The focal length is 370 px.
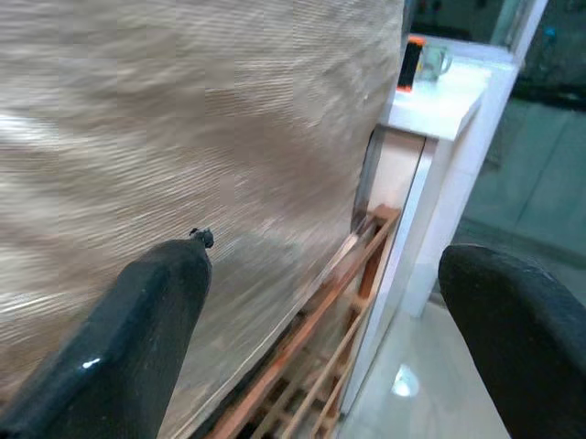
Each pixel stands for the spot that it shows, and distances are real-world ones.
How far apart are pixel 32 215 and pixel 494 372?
11.3 centimetres

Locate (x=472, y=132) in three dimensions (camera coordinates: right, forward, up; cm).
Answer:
(41.4, 87.5, 20.3)

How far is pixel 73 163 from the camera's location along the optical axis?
96 millimetres

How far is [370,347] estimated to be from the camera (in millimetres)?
787

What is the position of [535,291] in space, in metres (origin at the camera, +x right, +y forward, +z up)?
(0.044, 0.068, -0.013)

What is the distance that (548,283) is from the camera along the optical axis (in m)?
0.070

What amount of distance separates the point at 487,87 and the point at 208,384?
88.5cm

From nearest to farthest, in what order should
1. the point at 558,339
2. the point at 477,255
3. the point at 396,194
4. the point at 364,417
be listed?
1. the point at 558,339
2. the point at 477,255
3. the point at 396,194
4. the point at 364,417

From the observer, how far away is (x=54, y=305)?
0.334 feet

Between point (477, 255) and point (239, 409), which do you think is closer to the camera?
point (477, 255)

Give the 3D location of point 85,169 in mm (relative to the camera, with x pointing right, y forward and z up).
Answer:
(-56, 99, 13)

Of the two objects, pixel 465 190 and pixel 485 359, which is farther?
pixel 465 190

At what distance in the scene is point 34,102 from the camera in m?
0.087

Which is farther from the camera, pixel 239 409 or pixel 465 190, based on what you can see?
pixel 465 190

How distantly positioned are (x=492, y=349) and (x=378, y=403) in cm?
91.8

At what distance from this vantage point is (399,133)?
22.73 inches

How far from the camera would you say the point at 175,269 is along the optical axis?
7.5 cm

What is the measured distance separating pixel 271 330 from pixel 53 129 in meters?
0.213

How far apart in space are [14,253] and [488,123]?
0.964m

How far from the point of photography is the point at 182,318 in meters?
0.081

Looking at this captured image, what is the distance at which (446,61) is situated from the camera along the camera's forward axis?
0.819m

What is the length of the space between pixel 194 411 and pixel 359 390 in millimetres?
775

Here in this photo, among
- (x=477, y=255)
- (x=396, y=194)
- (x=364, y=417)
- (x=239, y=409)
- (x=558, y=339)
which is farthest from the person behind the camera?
(x=364, y=417)
